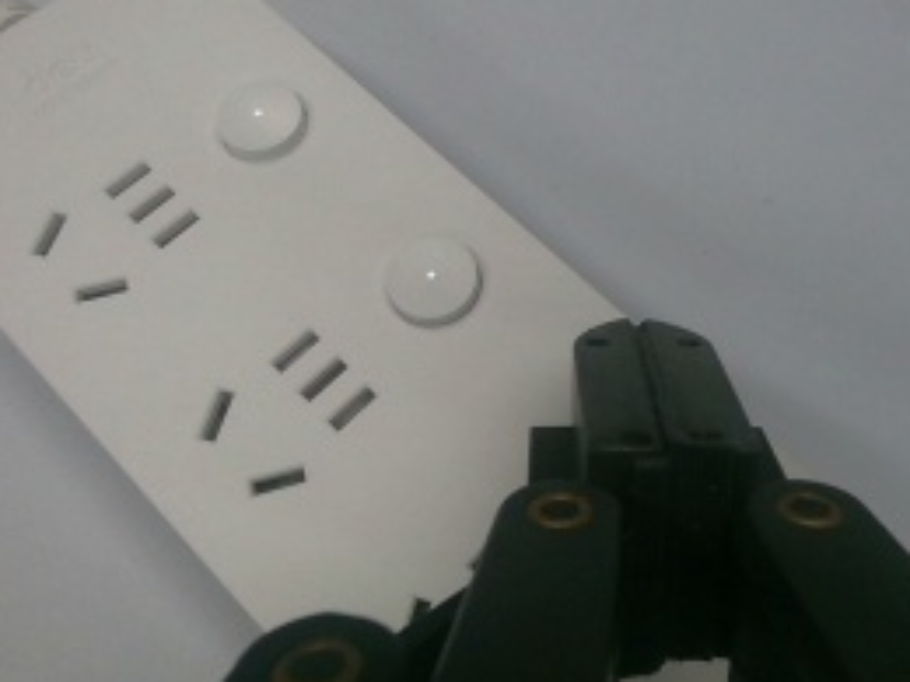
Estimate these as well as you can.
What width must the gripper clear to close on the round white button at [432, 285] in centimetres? 1.4
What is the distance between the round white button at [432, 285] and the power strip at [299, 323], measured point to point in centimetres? 2.1
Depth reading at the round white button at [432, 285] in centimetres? 11.5
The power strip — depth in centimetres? 11.4
